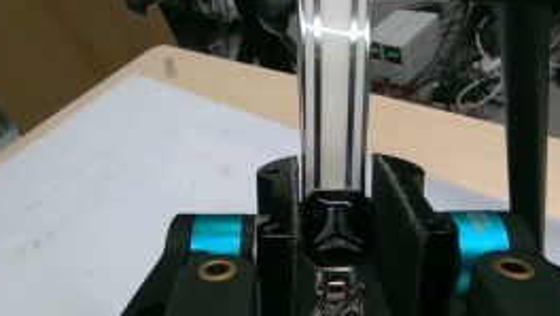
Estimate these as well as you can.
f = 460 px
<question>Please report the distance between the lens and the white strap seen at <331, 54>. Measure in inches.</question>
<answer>Estimated at 3.7 inches.</answer>
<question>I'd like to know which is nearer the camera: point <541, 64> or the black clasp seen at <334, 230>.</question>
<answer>The black clasp seen at <334, 230> is closer to the camera.</answer>
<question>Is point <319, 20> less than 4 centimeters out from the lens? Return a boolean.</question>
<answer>False</answer>
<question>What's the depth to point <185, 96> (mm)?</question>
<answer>About 508 millimeters.</answer>
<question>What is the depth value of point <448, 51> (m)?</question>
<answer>Estimated at 1.533 meters.</answer>
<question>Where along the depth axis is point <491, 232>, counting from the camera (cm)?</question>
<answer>It's roughly 7.7 centimeters from the lens.</answer>
